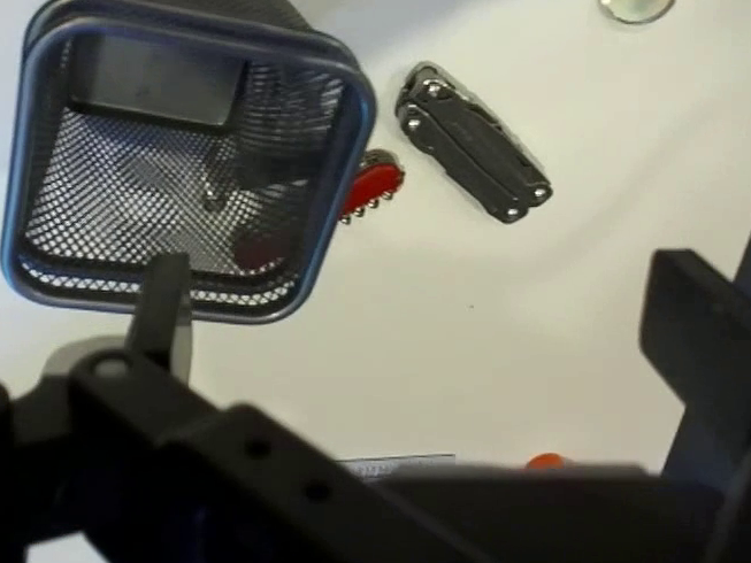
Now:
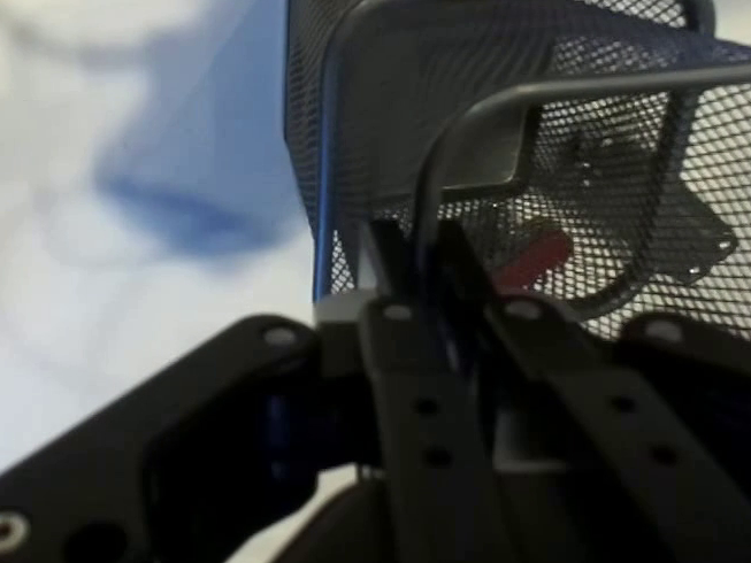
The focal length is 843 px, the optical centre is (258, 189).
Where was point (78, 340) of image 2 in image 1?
out of view
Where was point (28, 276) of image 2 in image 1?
out of view
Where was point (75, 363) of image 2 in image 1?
out of view
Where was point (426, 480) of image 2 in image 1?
on the gripper
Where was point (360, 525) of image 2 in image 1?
on the gripper
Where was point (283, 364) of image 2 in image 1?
on the gripper
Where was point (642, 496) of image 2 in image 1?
on the gripper
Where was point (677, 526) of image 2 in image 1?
on the gripper
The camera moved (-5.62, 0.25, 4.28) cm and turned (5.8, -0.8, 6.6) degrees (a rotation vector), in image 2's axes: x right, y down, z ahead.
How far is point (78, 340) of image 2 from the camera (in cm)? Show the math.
Same point in image 1: out of view, so can't triangulate
Estimated depth: about 33.6 cm
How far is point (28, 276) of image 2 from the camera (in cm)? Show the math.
Same point in image 1: out of view, so can't triangulate
Estimated depth: about 31.8 cm
